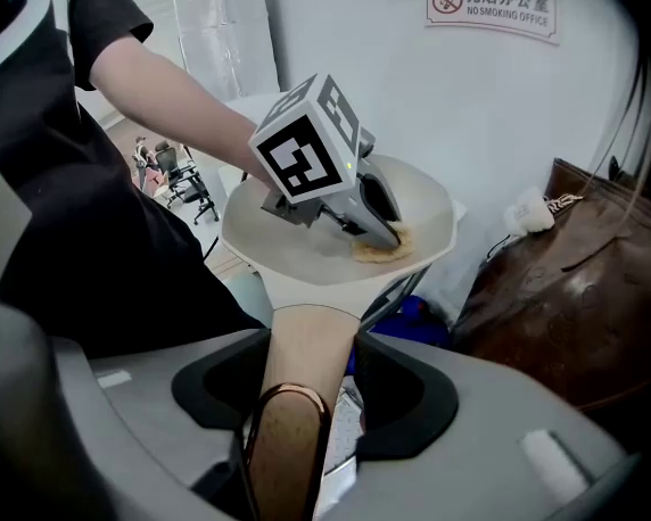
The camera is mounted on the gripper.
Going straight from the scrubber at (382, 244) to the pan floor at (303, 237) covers 13.5 centimetres.
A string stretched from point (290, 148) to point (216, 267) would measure 197.0 centimetres.
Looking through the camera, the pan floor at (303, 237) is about 28.1 centimetres away.
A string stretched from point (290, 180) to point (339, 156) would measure 4.8 centimetres.
